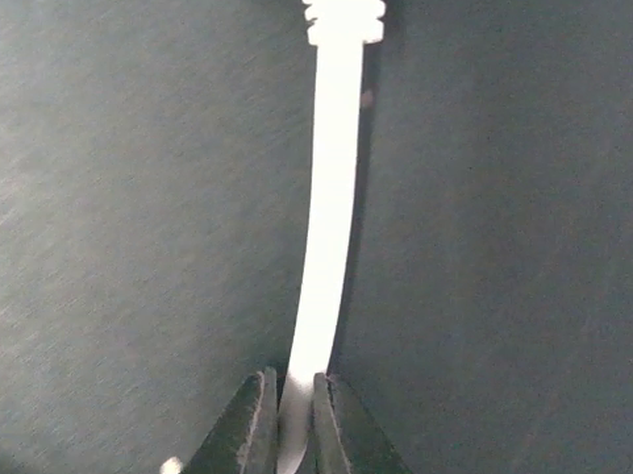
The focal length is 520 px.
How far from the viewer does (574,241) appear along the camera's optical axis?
0.113 m

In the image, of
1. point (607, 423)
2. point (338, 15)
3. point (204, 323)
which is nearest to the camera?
point (338, 15)

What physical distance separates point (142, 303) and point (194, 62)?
0.046 meters

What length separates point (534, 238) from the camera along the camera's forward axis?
111 millimetres

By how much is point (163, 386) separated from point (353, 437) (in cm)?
5.0

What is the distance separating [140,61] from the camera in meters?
0.090

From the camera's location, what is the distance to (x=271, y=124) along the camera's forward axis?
97mm

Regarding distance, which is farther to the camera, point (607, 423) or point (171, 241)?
point (607, 423)

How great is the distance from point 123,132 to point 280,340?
0.050m

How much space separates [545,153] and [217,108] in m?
0.067

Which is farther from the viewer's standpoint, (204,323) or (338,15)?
(204,323)

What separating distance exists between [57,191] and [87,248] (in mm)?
12

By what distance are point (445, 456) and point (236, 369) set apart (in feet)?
0.166

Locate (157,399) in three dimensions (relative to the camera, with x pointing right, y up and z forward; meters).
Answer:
(-0.032, -0.032, 0.102)

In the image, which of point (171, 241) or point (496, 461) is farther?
point (496, 461)

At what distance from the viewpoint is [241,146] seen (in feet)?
0.316

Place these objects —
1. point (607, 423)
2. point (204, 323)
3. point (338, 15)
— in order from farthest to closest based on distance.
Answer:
point (607, 423) → point (204, 323) → point (338, 15)

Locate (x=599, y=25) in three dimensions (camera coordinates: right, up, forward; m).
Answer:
(0.056, 0.042, 0.106)

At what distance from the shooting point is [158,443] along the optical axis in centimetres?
10.3

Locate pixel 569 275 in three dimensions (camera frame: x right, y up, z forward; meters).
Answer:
(0.054, -0.008, 0.114)

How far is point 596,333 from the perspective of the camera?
118 mm

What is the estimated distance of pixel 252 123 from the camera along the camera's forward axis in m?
0.096

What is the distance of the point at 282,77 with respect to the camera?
0.095 meters
